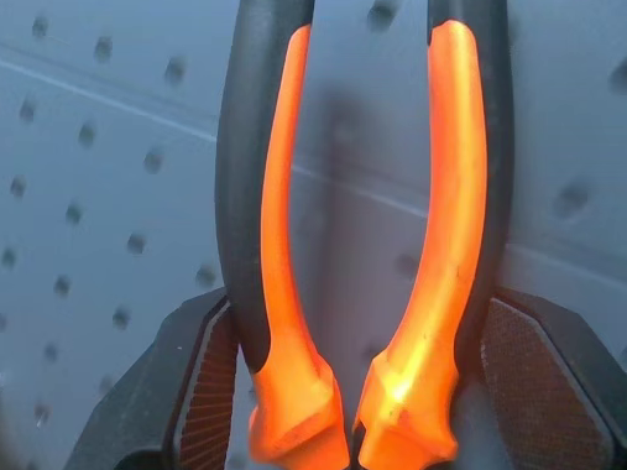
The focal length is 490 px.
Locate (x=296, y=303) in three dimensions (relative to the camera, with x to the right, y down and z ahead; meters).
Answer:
(-0.003, 0.013, 0.090)

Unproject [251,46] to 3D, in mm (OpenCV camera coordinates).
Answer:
(-10, -30, 80)

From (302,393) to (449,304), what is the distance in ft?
0.102

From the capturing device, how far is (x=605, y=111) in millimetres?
103

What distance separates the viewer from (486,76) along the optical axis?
0.082m

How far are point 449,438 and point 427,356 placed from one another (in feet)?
0.057

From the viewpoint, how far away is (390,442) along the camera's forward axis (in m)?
0.089

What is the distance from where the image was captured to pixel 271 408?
9.0 cm

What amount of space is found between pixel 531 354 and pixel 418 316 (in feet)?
0.066

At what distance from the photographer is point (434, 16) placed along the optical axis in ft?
0.277

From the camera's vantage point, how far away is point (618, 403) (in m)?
0.063

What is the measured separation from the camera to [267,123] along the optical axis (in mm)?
80

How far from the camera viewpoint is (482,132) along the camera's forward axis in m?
0.083

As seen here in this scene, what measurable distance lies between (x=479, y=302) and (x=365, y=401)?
0.030 meters

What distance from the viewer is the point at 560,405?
6.8 cm

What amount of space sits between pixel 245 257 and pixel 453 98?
44 mm

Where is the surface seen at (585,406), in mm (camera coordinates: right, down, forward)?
(36, 23, 64)

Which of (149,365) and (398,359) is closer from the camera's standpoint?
(149,365)
